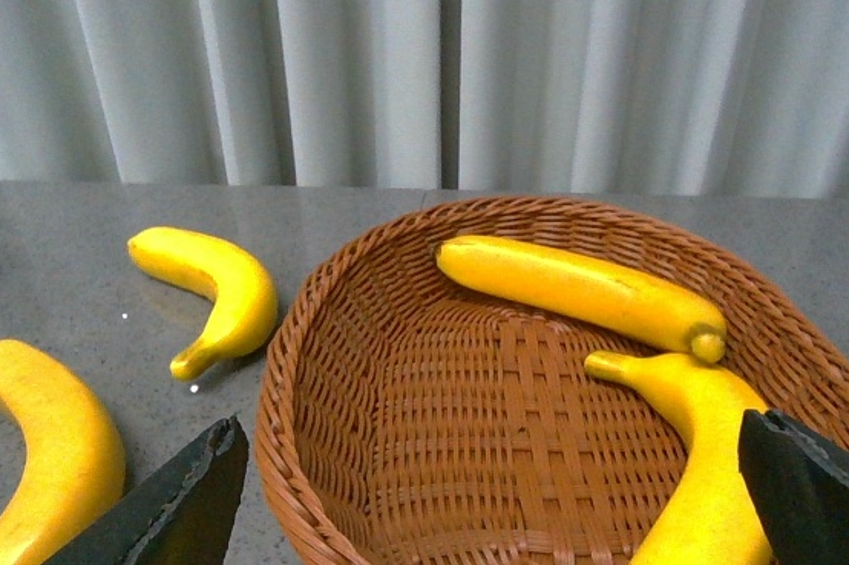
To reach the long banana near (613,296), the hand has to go right.
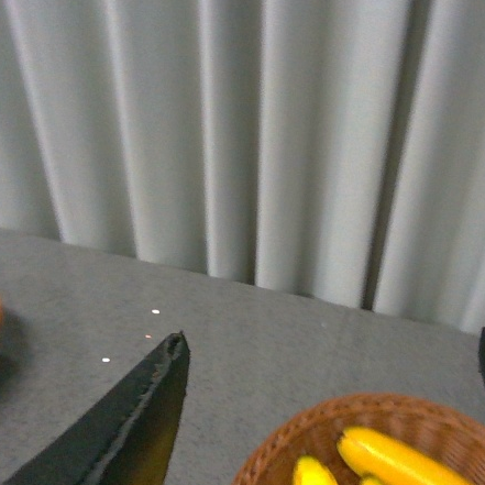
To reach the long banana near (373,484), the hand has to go right.
